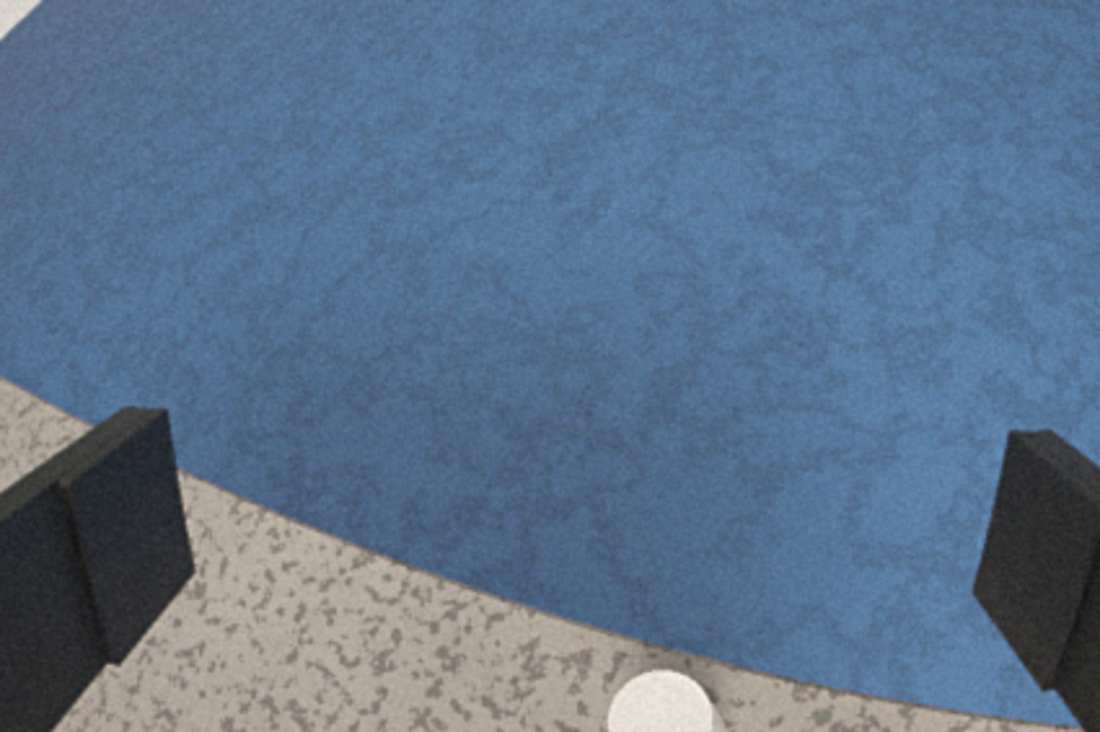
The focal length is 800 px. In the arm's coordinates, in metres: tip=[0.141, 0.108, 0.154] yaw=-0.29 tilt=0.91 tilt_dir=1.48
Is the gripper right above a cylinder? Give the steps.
Cylinder: pixel (669, 725)
Going straight down, the gripper lands at: (706, 702)
Gap right in the picture ≈ -0.011 m
Gap up in the picture ≈ -0.006 m
Picture right, in the arm's axes = (cos(yaw), sin(yaw)) = (cos(-0.29), sin(-0.29)) = (0.958, -0.286)
Picture up, in the arm's axes = (-sin(yaw), cos(yaw)) = (0.286, 0.958)
Move = gap right * picture right + gap up * picture up = -0.011 * (0.958, -0.286) + (-0.006) * (0.286, 0.958) = (-0.012, -0.003) m
Target = tip + move = (0.141, 0.108) + (-0.012, -0.003) = (0.129, 0.105) m
Distance to move = sqrt((-0.012)^2 + (-0.003)^2) = 0.012 m
Lined up (within 0.02 m)? 0.012 < 0.02, so yes
